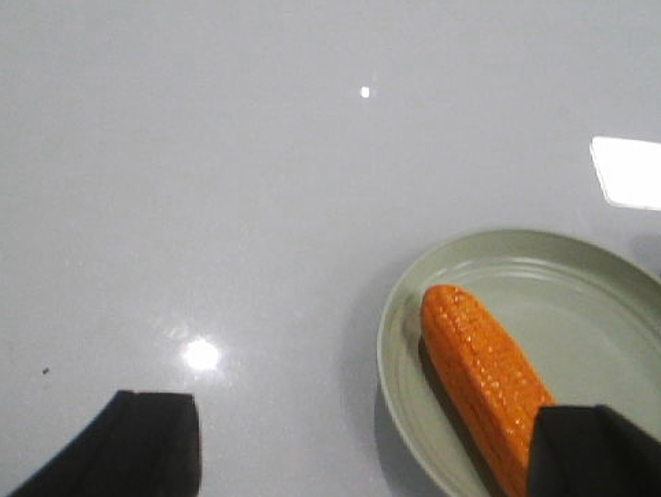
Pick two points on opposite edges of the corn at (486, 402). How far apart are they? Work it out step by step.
Real size ≈ 5.2 cm
Opposite edges: (451, 422), (537, 374)
Size in the image = √((537 - 451)² + (422 - 374)²) = 98 px
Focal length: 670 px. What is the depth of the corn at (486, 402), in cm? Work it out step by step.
Distance from the camera = focal length × real size / size in the image = 670 × 5.2 / 98 = 35.6 cm
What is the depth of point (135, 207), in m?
0.410
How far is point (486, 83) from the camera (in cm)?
54.8
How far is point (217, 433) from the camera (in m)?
0.332
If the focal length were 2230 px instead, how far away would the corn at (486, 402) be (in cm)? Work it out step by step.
Distance from the camera = focal length × real size / size in the image = 2230 × 5.2 / 98 = 118.3 cm
